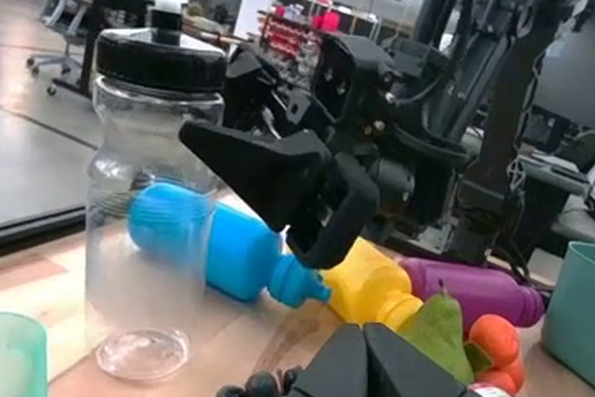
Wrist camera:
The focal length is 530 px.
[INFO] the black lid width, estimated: 3.2 cm
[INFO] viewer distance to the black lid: 26.8 cm
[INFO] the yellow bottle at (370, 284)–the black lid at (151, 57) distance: 27.3 cm
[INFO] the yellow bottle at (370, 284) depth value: 46.9 cm
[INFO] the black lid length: 6.7 cm
